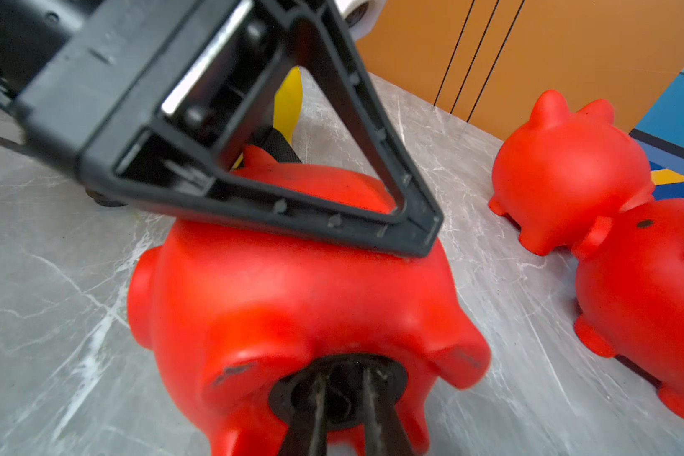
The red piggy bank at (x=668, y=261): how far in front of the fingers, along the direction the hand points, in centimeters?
Approx. 6.5 cm.
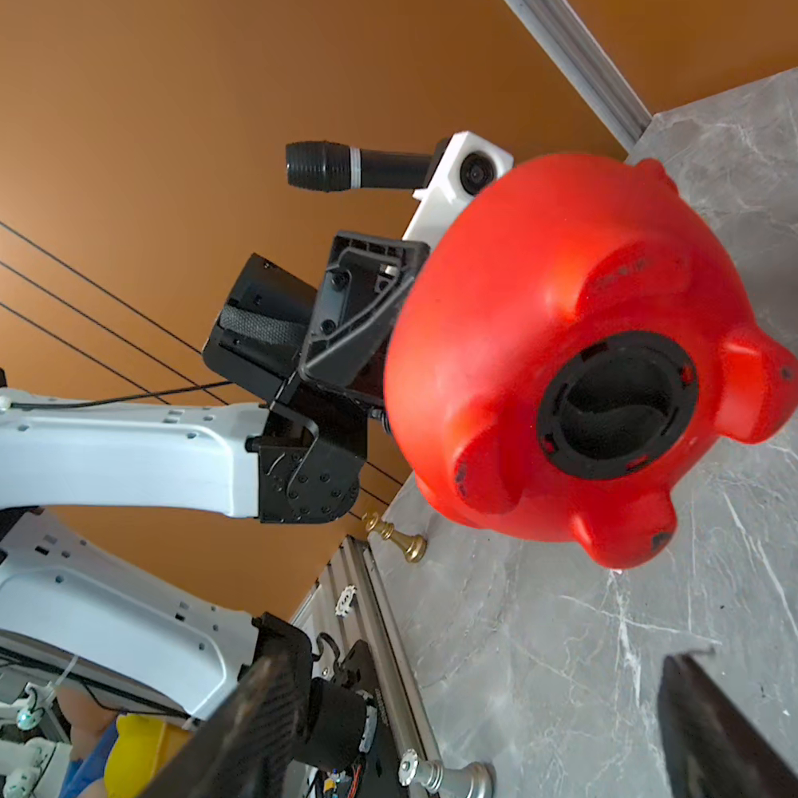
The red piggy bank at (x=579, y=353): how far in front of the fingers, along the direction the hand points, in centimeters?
Approx. 5.6 cm.
